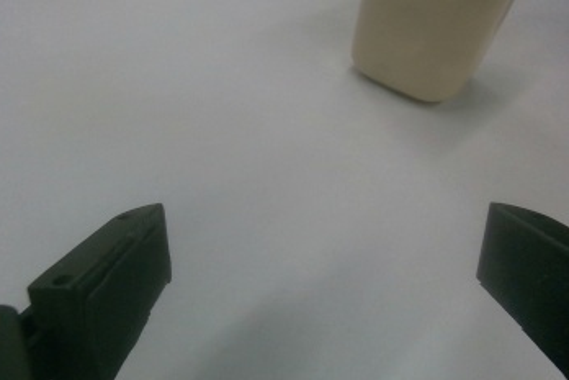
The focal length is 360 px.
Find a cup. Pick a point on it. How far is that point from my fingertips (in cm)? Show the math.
Where the fingertips would meet: pixel (319, 220), depth ≈ 11.4 cm
Cup: pixel (425, 41), depth ≈ 21.1 cm
Forward = object depth − fingertip depth = 21.1 − 11.4 = 9.7 cm
Right of the fingertips ≈ 7.2 cm
Down from the fingertips ≈ -10.0 cm
Total distance = √(forward² + right² + down²) = √(9.7² + 7.2² + (-10.0)²) = 15.7 cm
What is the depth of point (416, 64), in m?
0.223
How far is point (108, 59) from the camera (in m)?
0.251
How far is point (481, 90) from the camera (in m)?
0.264
